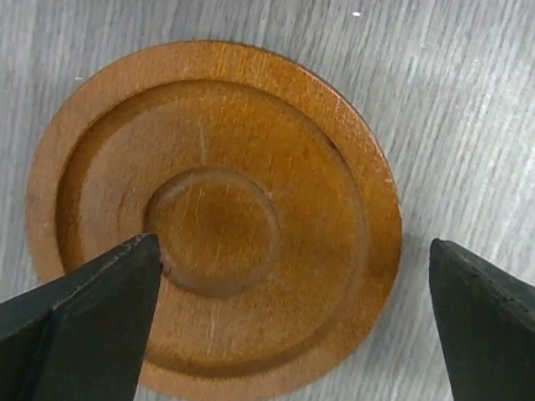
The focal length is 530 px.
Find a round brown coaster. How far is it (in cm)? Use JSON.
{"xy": [205, 149], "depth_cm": 15.1}
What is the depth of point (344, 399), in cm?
17.6
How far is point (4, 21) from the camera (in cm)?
15.3
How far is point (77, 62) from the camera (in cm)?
15.5
